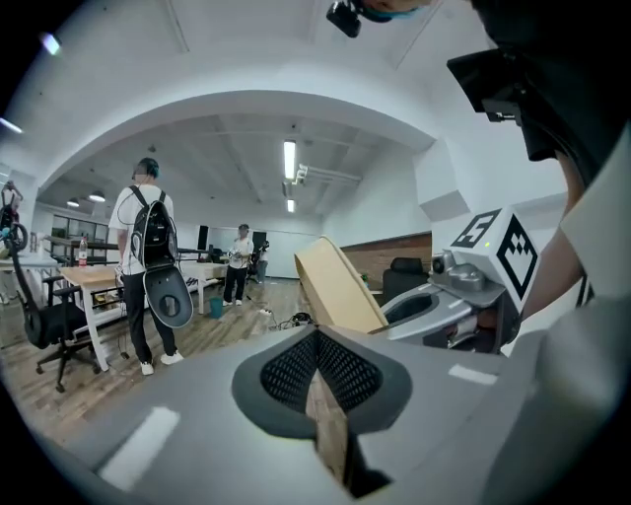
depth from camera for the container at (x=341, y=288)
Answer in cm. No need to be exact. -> 15 centimetres or so.
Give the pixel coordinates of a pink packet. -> This photo doesn't show any pink packet.
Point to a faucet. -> I can't tell, because I don't see any faucet.
